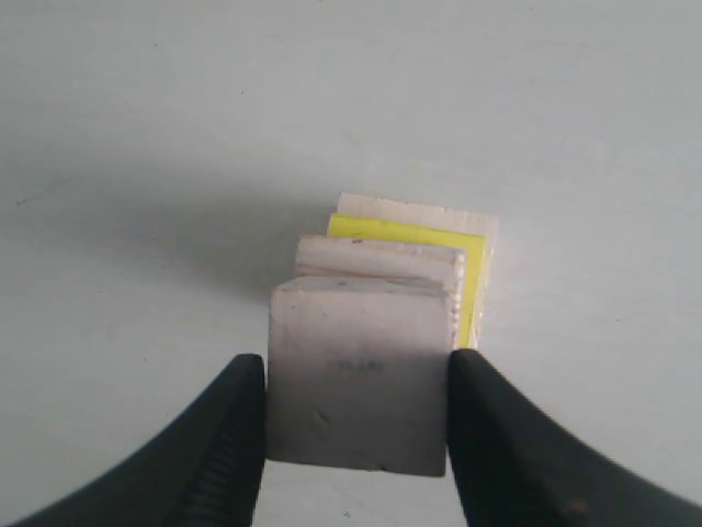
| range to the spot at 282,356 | 110 mm |
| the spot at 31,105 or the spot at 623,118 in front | The spot at 623,118 |
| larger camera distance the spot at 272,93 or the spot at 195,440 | The spot at 272,93 |
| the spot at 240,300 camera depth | 367 mm |
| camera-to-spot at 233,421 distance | 92 mm |
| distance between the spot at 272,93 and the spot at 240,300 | 141 mm |
